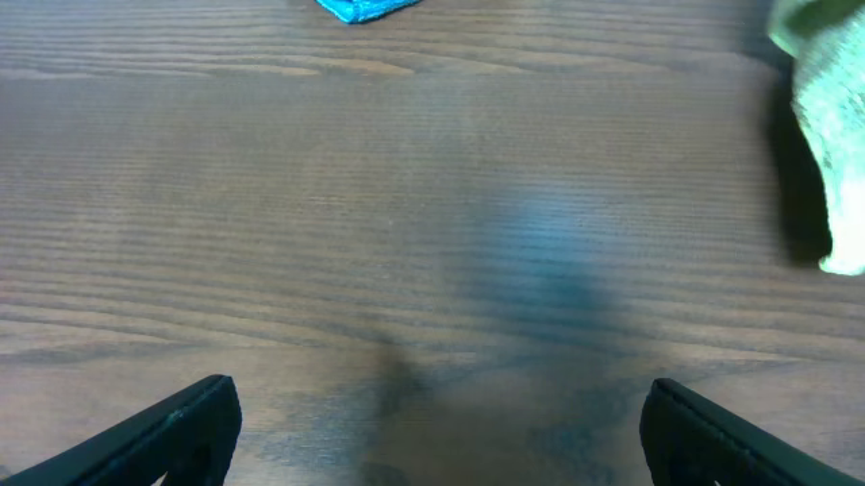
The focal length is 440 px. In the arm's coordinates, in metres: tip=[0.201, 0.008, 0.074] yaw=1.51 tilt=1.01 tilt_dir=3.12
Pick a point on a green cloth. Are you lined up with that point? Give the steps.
Green cloth: at (833, 128)
Spot straight below the gripper: (442, 447)
Error right in the image ≈ 0.171 m
Error up in the image ≈ 0.123 m
Image right, in the arm's axes = (cos(yaw), sin(yaw)) = (cos(1.51), sin(1.51)) = (0.061, 0.998)
Image up, in the arm's axes = (-sin(yaw), cos(yaw)) = (-0.998, 0.061)
Move = error right * image right + error up * image up = 0.171 * (0.061, 0.998) + 0.123 * (-0.998, 0.061) = (-0.112, 0.178) m
Target = tip + move = (0.201, 0.008) + (-0.112, 0.178) = (0.089, 0.186) m
Distance to move = sqrt((-0.112)^2 + 0.178^2) = 0.210 m
Lined up (within 0.02 m)? 0.210 >= 0.02, so no
